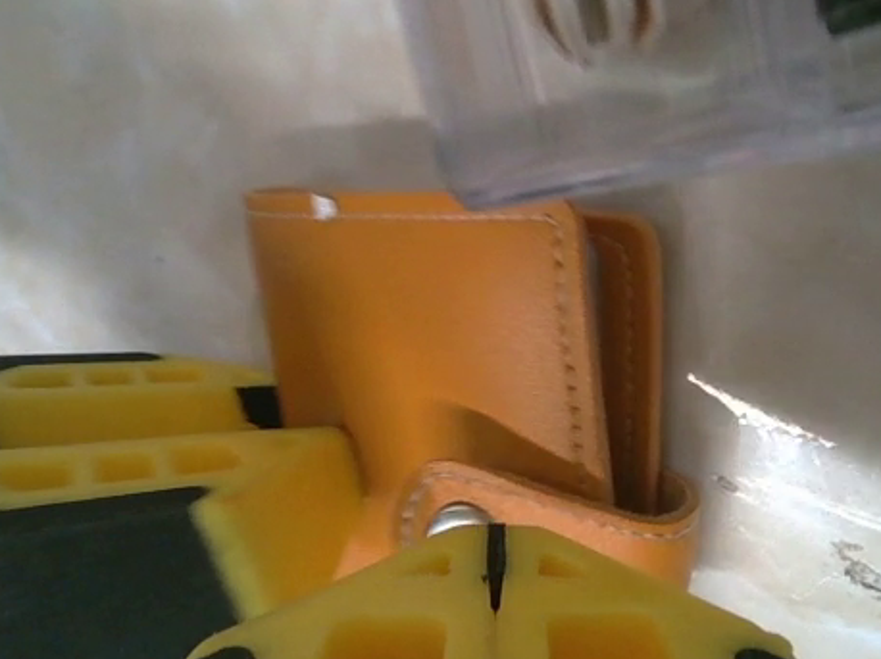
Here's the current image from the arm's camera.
What is the distance that the fingertips are from the wallet? (in cm) A rough figure will do. Leave out the unit.
3
